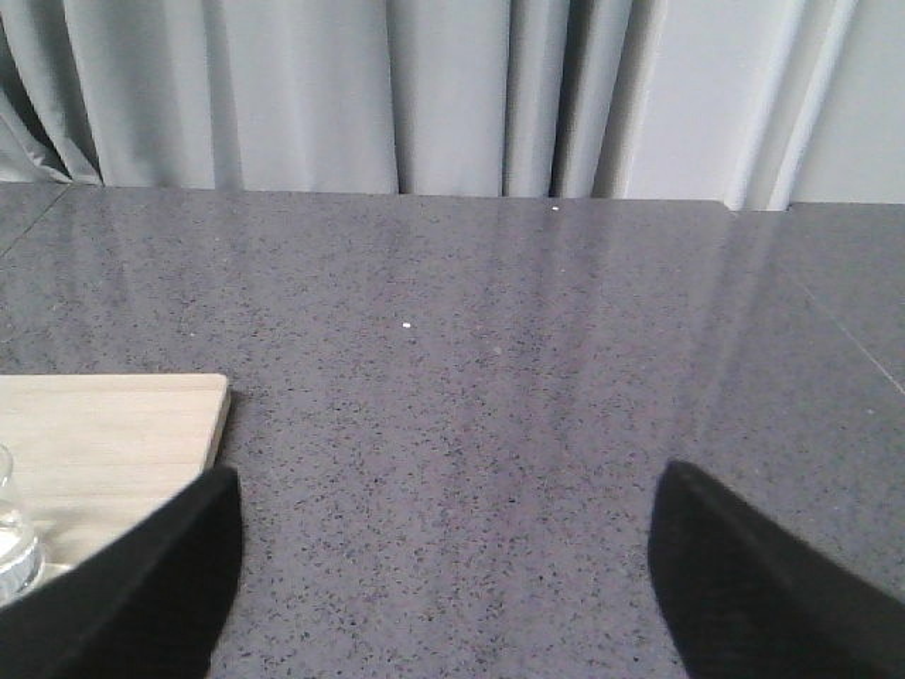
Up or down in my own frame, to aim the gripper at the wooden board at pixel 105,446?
down
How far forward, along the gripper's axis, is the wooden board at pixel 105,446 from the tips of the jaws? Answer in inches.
approx. 9.1 in
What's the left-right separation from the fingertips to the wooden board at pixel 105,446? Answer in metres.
left: 0.186 m
